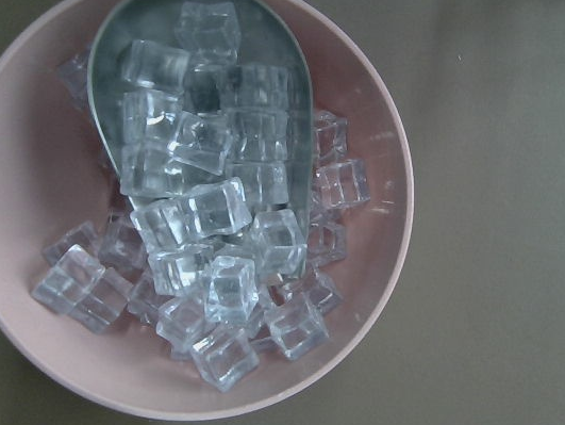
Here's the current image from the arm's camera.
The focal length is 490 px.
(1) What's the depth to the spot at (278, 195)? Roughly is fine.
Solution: ~23 centimetres
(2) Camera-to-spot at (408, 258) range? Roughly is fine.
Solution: ~33 centimetres
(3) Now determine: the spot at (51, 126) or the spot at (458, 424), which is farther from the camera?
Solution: the spot at (458, 424)
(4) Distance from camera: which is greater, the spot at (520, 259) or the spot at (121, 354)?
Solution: the spot at (520, 259)
